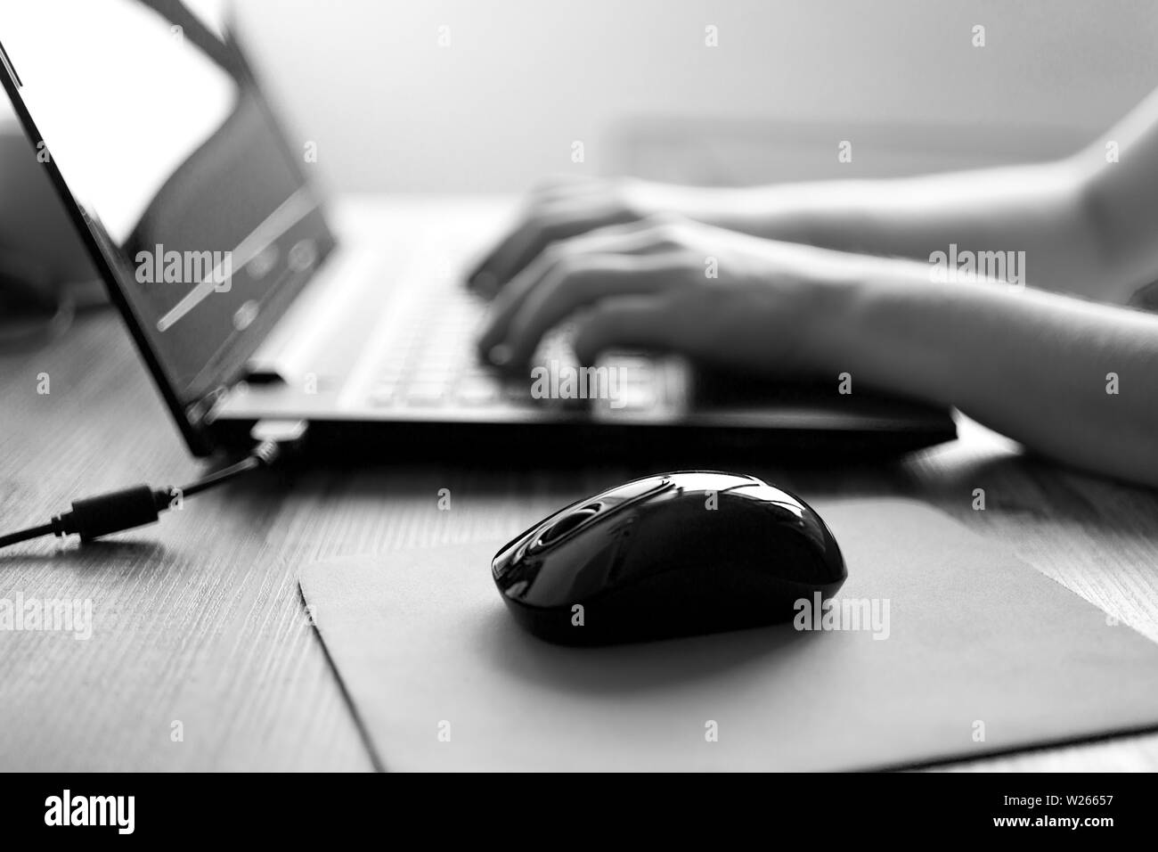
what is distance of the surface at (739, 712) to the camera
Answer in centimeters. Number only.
41.9
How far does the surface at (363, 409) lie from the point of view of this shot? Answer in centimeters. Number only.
56.1
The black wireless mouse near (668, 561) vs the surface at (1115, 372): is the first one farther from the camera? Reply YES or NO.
NO
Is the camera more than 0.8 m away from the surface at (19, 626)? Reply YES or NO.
NO
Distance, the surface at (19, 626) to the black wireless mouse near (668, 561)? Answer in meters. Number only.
0.191
